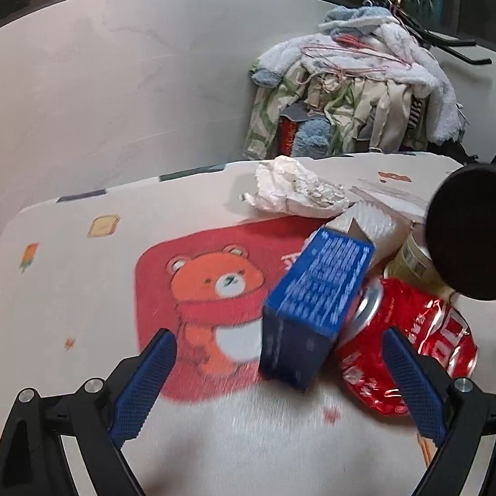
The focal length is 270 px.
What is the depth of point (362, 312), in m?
0.162
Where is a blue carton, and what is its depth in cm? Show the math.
Pixel: (315, 304)
Endpoints: (273, 289), (345, 321)
Size in the image = √((345 - 273)² + (321 - 289)²) = 79 px
Actual size ≈ 4.0 cm
Distance = focal length · actual size / size in the image = 270 · 4.0 / 79 = 13.7 cm
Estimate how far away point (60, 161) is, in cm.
68.6
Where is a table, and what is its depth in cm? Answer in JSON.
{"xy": [57, 269], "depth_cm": 23.3}
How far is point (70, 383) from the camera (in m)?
0.151
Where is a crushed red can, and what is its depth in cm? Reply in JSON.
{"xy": [391, 314], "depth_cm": 17.0}
